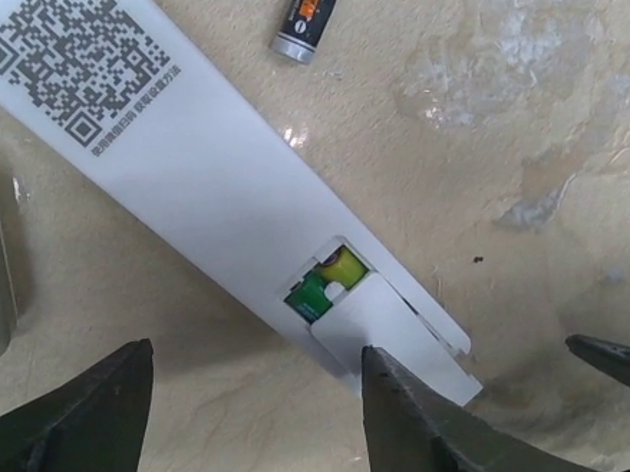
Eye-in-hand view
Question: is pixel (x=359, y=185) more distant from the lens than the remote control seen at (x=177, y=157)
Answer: Yes

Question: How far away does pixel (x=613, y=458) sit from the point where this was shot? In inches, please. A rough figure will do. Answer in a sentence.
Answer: In this image, the depth of pixel (x=613, y=458) is roughly 10 in.

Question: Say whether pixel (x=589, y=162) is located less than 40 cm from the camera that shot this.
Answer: Yes

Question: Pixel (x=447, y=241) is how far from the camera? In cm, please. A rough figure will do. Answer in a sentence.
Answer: Pixel (x=447, y=241) has a depth from the camera of 17 cm.

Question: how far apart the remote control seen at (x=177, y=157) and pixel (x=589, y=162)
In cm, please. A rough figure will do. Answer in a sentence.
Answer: The vector from the remote control seen at (x=177, y=157) to pixel (x=589, y=162) has a length of 13 cm.

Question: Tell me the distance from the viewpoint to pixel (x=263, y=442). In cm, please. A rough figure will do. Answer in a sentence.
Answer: In this image, the depth of pixel (x=263, y=442) is roughly 18 cm.

